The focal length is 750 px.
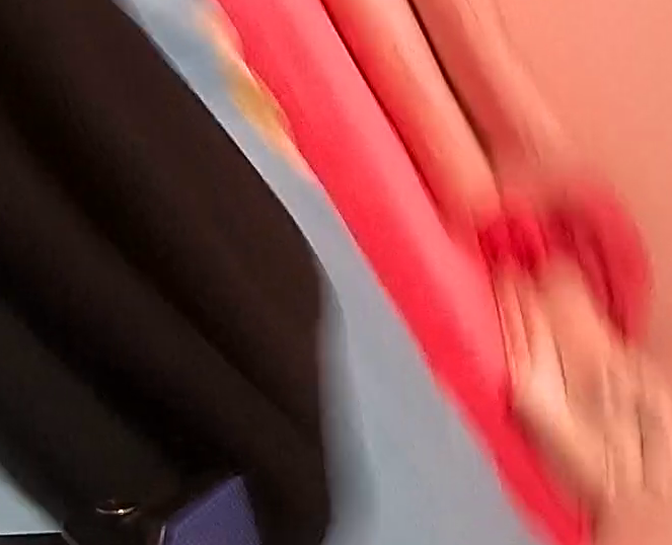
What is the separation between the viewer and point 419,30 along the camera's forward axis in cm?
95.3

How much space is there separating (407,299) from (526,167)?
281 millimetres

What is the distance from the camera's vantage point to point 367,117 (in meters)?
0.888

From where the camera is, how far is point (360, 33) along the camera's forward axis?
36.24 inches

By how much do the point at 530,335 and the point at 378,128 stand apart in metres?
0.372

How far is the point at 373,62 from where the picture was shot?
36.74 inches

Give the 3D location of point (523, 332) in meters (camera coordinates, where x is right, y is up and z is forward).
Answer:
(0.266, -0.086, 1.062)

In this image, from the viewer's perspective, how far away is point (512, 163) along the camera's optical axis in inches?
39.74

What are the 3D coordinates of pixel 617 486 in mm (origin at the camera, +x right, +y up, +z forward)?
(354, -278, 903)

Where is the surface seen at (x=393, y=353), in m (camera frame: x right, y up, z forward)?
(0.028, -0.039, 0.366)

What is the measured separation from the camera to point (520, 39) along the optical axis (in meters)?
1.397

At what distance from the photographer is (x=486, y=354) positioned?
91.3cm

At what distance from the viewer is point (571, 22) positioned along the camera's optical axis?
137.7 cm

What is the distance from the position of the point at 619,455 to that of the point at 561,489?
8.9 centimetres

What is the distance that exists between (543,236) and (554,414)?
0.480 m

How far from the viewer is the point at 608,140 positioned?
1.420m

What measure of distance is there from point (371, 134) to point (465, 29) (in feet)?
0.658
